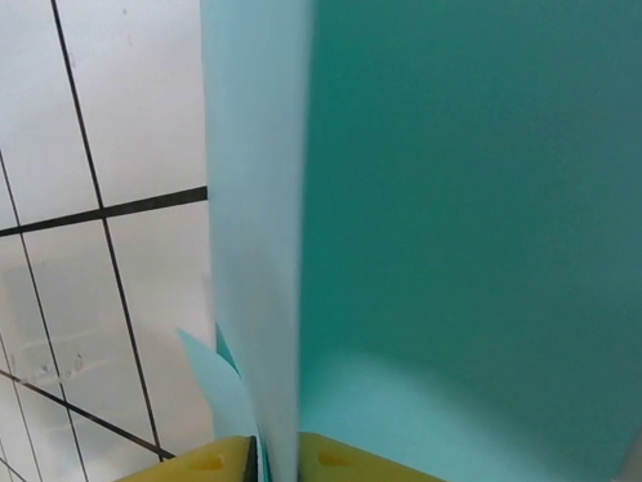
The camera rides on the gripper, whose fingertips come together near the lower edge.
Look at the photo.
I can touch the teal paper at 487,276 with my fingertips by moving 4 centimetres right, 3 centimetres up and 1 centimetre forward.
